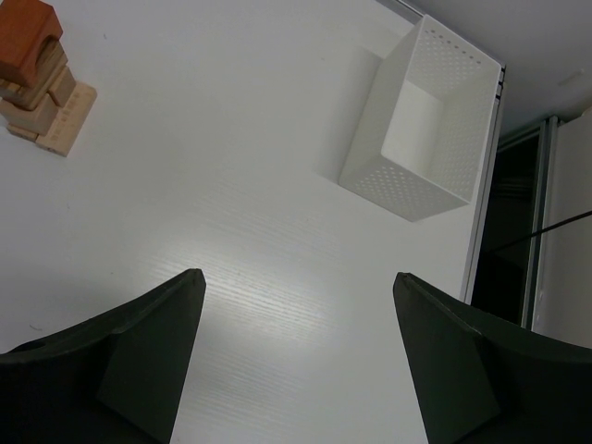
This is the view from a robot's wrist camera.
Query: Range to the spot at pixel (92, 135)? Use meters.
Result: 0.367 m
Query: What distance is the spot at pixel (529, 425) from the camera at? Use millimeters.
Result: 62 mm
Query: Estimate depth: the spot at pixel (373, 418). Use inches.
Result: 16.2 in
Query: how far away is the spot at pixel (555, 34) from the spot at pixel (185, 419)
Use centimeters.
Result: 76.0 cm
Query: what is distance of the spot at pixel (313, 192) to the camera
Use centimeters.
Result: 44.0 cm
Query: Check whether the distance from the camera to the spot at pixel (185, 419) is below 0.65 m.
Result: yes
